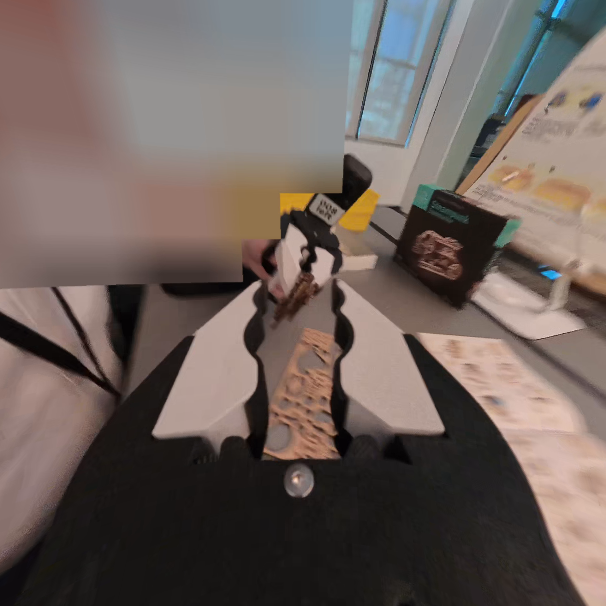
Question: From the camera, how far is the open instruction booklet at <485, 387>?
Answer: Around 0.328 m.

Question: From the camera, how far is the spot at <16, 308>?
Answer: Around 0.191 m.

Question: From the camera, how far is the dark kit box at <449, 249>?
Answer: Around 0.467 m.

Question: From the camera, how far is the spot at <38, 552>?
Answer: Around 0.214 m.

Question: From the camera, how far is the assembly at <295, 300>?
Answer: Around 0.190 m.

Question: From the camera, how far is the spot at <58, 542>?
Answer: Around 0.045 m.

